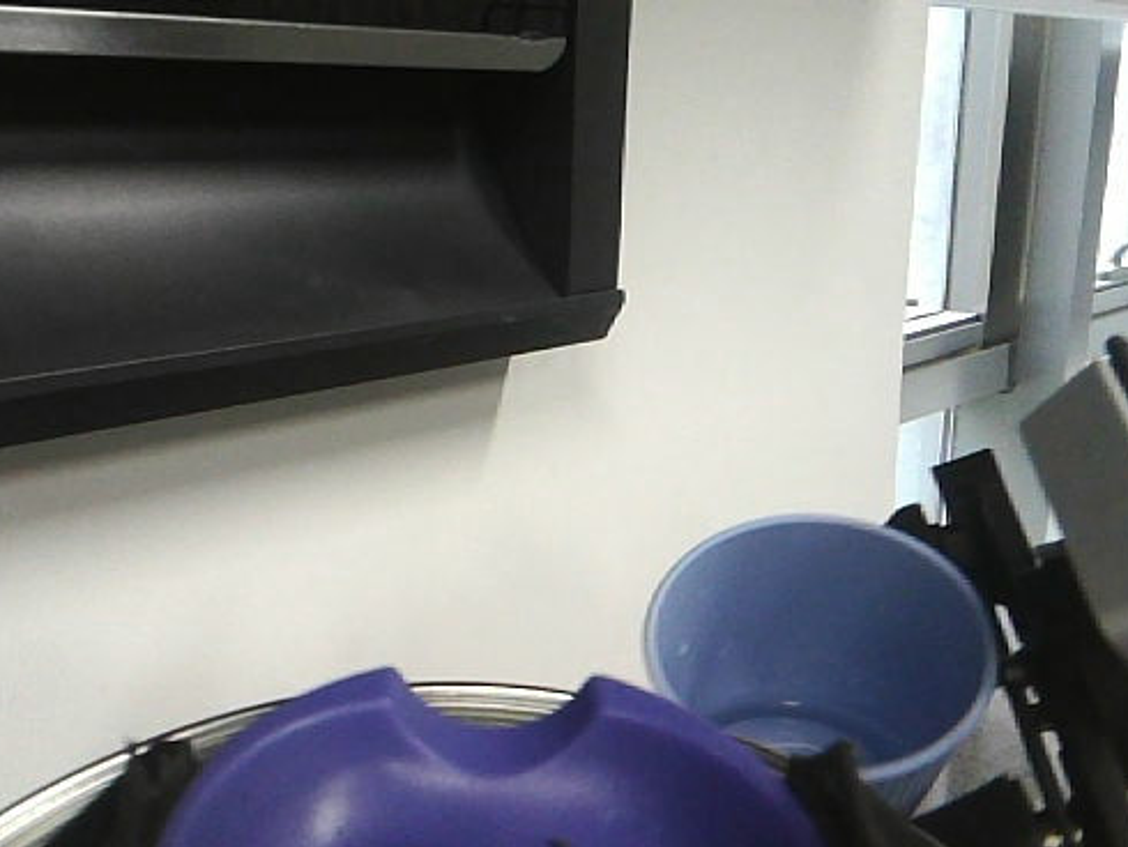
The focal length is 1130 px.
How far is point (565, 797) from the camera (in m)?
0.10
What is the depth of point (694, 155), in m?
0.63
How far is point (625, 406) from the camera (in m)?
0.64
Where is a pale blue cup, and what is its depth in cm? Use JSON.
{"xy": [820, 636], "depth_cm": 34.0}
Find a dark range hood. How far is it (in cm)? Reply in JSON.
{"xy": [150, 210], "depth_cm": 40.2}
